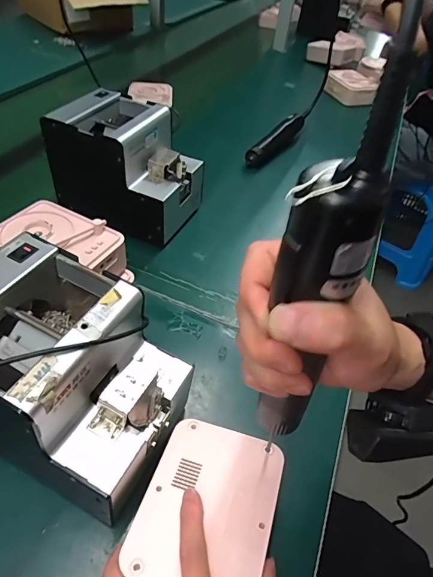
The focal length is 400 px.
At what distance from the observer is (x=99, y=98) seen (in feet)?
1.827

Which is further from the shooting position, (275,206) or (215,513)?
(275,206)

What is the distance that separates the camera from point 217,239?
624mm

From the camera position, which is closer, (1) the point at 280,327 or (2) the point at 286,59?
(1) the point at 280,327

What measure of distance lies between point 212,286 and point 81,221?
0.605ft

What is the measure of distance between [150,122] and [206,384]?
348 millimetres

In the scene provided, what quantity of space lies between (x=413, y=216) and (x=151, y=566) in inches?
79.06

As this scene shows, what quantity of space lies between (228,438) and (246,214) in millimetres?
433

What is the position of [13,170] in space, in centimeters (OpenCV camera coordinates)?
(-35.2, -20.4, 69.3)

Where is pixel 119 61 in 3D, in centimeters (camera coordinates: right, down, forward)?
(-30.2, -70.8, 124.7)

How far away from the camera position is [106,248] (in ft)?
1.424

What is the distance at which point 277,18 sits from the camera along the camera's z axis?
1.405m

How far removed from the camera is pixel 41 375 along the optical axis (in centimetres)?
25.9

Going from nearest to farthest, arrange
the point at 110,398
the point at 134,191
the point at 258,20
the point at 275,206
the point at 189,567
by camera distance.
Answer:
the point at 189,567
the point at 110,398
the point at 134,191
the point at 275,206
the point at 258,20

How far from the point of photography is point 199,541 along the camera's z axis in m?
0.272

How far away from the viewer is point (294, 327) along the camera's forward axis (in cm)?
18.0

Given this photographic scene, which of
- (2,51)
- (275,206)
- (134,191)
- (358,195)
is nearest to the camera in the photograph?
(358,195)

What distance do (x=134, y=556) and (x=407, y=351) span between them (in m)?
0.233

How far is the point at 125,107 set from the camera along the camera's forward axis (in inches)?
22.97

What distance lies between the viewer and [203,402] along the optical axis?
0.421 m

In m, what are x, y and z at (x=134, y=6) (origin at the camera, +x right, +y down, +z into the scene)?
(-0.246, -0.848, 1.203)

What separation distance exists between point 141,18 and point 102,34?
0.137 meters

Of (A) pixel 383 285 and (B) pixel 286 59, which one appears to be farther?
(A) pixel 383 285
